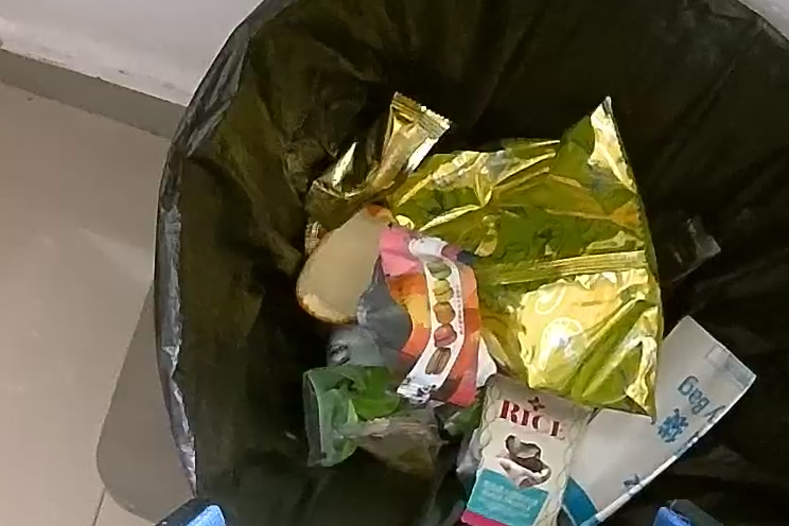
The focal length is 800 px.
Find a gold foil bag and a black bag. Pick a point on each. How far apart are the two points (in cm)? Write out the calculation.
Gold foil bag: pixel (553, 225), depth ≈ 36.5 cm
Black bag: pixel (500, 19), depth ≈ 31.5 cm
Offset in the image plane ≈ 8.6 cm
Depth offset = 36.5 - 31.5 = 5.0 cm
Total distance = √(offset in the image plane² + depth offset²) = √(8.6² + 5.0²) = 9.9 cm
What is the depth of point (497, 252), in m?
0.381
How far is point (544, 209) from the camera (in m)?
0.366
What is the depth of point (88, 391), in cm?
58.0
